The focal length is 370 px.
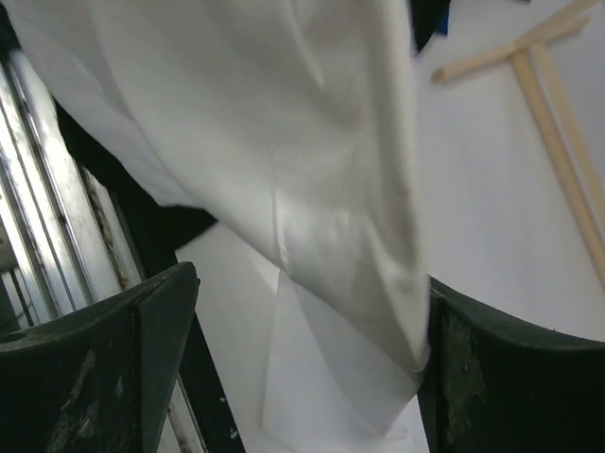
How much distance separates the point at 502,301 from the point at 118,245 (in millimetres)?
447

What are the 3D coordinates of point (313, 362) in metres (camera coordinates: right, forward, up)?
(0.004, 0.392, -0.147)

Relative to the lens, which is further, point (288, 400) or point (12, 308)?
point (288, 400)

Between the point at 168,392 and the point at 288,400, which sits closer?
the point at 168,392

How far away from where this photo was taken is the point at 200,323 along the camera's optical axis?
1.192ft

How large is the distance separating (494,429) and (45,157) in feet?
1.299

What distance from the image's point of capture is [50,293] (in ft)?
1.077

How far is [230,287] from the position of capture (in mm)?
373

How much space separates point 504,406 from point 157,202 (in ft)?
1.018

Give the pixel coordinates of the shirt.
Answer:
(285, 142)

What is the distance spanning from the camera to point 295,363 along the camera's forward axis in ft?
1.267

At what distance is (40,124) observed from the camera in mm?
337

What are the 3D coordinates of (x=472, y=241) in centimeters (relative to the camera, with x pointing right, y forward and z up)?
(20.1, 45.9, -2.1)

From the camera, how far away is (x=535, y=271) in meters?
0.484

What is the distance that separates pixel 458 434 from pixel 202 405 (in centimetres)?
33.6

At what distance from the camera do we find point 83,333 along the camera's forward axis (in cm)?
7.7

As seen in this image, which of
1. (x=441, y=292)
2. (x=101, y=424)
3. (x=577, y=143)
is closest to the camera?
(x=101, y=424)

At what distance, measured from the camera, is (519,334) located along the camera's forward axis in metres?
0.074
